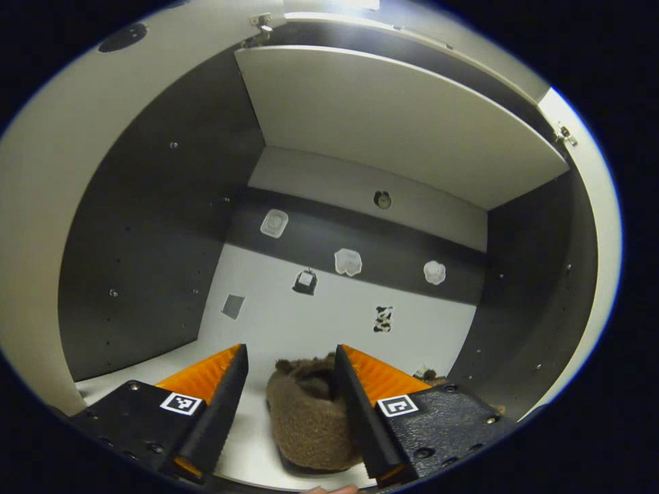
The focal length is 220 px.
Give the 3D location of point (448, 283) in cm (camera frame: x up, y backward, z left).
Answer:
(-7.3, -35.9, -22.3)

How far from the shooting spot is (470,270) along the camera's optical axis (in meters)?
0.37

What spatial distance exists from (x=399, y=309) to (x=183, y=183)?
0.37 meters

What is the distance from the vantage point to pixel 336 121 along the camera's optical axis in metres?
0.30

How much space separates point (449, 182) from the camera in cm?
37.5

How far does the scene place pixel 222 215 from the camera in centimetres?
29.9

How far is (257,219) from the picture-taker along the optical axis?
34.7cm

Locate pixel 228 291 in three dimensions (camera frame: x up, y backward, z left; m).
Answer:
(-0.083, -0.323, 0.163)

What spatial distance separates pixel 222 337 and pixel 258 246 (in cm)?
18.7

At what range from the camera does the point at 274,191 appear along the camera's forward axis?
358 millimetres

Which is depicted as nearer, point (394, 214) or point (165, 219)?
point (165, 219)

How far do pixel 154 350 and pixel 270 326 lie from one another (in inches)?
7.36

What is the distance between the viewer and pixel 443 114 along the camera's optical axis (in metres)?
0.22

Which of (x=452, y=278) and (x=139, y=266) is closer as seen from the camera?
(x=139, y=266)

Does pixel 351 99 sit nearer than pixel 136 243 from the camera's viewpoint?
No

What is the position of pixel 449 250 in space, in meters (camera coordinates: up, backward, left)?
(-0.005, -0.371, -0.227)

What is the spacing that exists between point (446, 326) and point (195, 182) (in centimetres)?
47.0

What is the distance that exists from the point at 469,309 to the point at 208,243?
48.2cm

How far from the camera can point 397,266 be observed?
1.167 ft

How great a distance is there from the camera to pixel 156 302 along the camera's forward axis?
0.604 feet

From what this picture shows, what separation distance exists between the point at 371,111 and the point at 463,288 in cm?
37.6

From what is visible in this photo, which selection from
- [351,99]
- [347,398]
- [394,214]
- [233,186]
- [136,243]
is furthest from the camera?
[394,214]

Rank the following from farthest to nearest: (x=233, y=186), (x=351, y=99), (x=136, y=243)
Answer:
(x=233, y=186) > (x=351, y=99) > (x=136, y=243)
